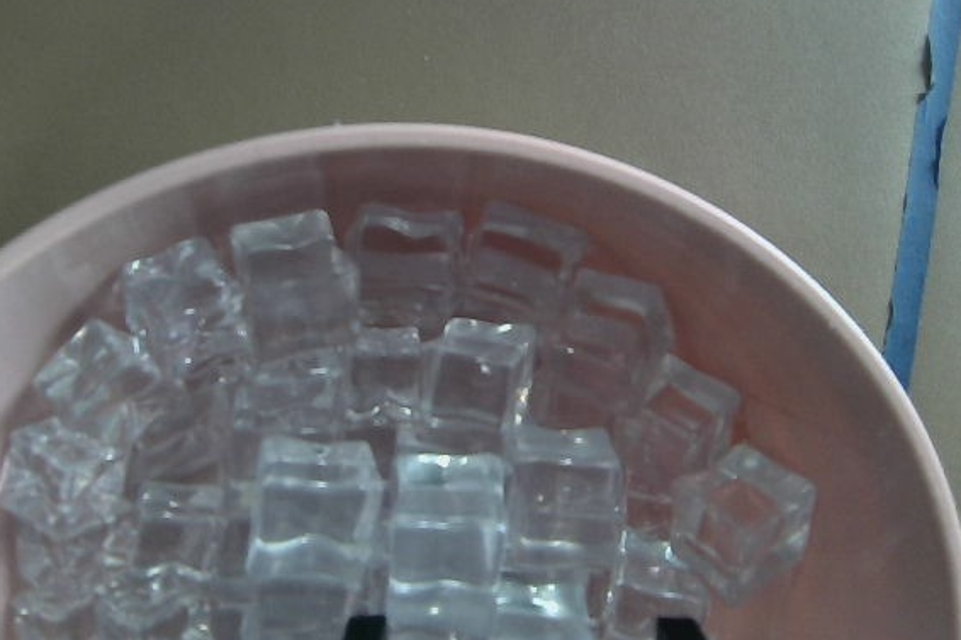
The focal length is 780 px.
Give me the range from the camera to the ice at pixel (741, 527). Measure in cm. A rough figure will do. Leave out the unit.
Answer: 17
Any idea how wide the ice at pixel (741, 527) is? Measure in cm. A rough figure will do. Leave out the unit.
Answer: 3
